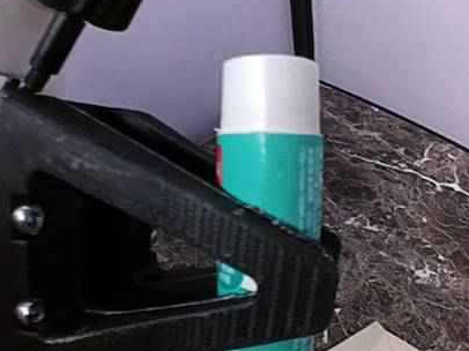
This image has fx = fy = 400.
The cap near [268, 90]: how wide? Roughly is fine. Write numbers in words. twenty millimetres
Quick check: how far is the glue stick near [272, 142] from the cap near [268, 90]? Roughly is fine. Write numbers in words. ten millimetres
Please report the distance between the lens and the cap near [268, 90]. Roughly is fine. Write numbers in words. seventy-six millimetres
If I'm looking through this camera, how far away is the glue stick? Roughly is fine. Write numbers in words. seventy-six millimetres
